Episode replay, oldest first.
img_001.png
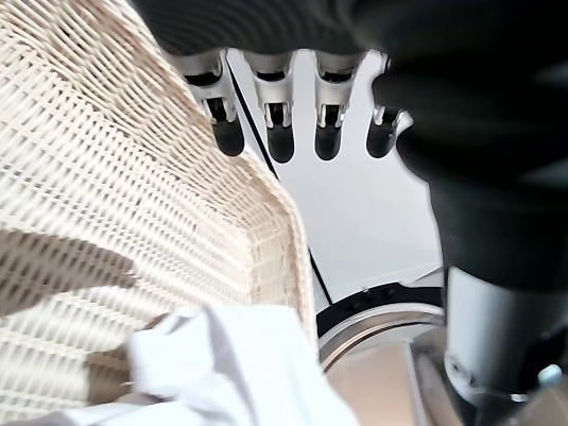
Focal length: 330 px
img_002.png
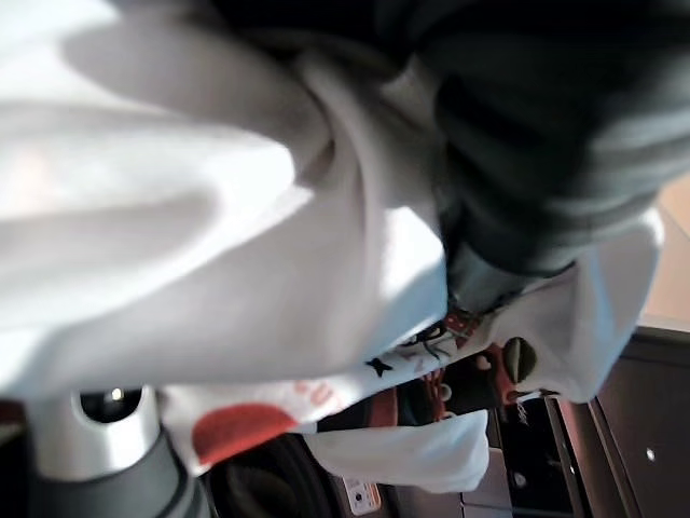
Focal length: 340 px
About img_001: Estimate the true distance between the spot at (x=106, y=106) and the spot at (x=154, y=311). about 153 millimeters
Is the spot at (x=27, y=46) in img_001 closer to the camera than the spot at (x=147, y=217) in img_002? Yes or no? no
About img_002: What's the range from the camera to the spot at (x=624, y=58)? about 46 millimeters
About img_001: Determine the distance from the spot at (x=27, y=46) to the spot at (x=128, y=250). about 139 millimeters
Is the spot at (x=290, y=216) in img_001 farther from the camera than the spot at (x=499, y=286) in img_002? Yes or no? yes
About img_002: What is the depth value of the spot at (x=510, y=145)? about 64 millimeters
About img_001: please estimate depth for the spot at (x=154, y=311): about 230 millimeters
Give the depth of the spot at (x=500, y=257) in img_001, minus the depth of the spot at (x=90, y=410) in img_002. -26 millimeters
